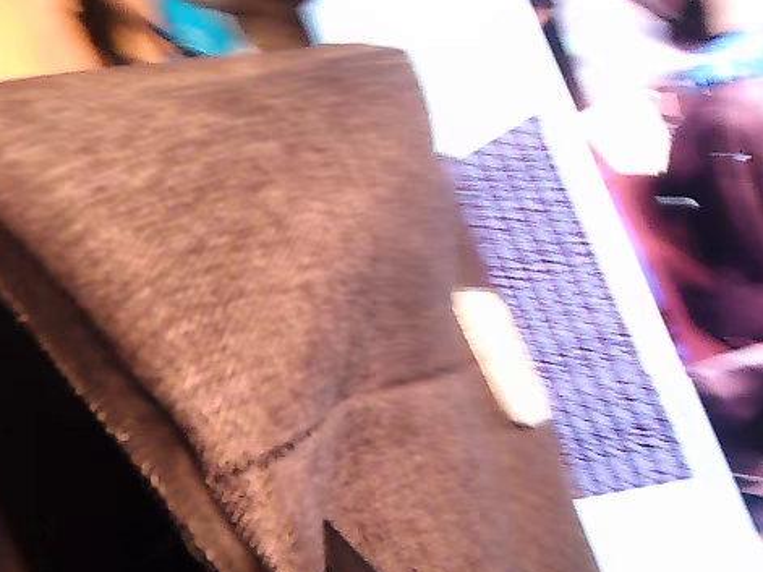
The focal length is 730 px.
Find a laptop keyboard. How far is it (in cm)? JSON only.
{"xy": [619, 443], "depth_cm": 52.2}
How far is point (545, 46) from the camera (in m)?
0.477
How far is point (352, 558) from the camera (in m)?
0.112
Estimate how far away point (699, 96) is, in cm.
43.3
